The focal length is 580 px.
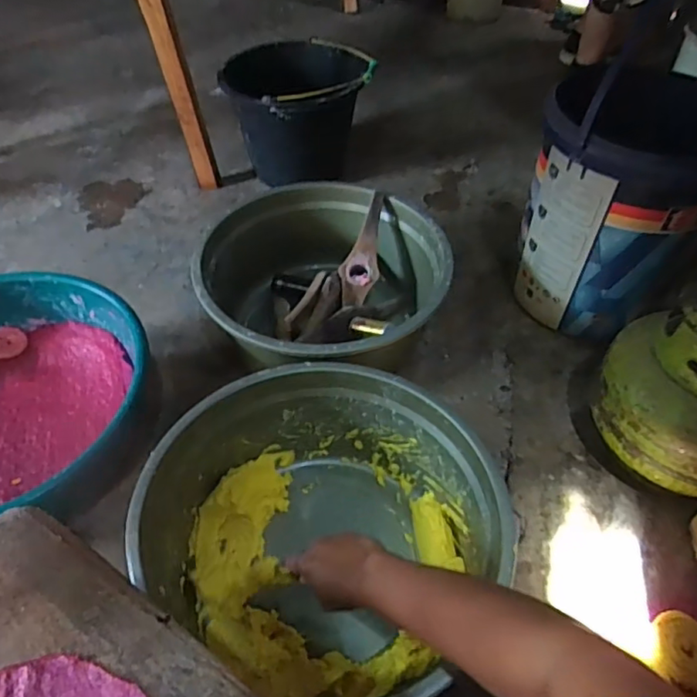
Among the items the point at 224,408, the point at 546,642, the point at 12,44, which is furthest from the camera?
the point at 12,44

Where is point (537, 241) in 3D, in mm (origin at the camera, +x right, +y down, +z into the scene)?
(317, -179, 975)

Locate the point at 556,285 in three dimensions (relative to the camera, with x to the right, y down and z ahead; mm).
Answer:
(348, -107, 979)

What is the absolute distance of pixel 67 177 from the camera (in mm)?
1383

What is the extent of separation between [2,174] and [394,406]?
48.15 inches

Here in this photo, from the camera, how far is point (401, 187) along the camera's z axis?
1317 mm

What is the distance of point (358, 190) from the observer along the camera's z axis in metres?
1.032

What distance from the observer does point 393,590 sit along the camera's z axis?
0.526 m

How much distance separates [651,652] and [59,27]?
246.3 centimetres

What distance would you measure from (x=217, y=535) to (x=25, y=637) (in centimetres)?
35.6

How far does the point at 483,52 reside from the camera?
1.859 m

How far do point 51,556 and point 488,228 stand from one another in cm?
99.4

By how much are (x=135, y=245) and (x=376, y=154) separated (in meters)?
0.669

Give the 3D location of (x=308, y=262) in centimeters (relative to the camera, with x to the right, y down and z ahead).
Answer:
(-7.4, -15.9, 105.6)

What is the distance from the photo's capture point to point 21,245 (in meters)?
1.213

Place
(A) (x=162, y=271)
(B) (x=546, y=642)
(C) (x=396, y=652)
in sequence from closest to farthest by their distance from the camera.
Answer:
(B) (x=546, y=642), (C) (x=396, y=652), (A) (x=162, y=271)

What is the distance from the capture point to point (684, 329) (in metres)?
0.701

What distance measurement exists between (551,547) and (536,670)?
0.422 m

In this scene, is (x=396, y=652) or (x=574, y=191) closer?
(x=396, y=652)

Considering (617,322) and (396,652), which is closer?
(396,652)

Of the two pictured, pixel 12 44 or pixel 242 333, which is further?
pixel 12 44

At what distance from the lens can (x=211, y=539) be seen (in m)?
0.761

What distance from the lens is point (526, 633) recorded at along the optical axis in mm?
419
